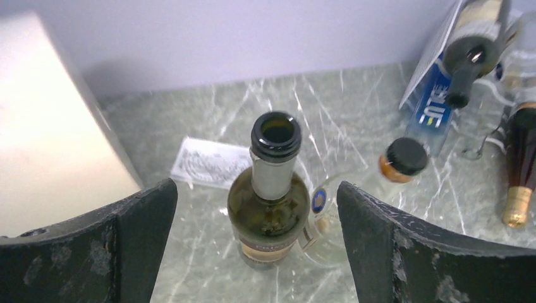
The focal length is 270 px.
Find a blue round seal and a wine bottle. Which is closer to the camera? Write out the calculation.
Blue round seal: pixel (318, 197), depth ~ 28.9 cm
Wine bottle: pixel (268, 194), depth ~ 20.6 cm
Compare the depths: 20.6 < 28.9
Answer: wine bottle
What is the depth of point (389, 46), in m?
0.587
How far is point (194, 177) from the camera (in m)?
0.443
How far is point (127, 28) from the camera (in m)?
0.432
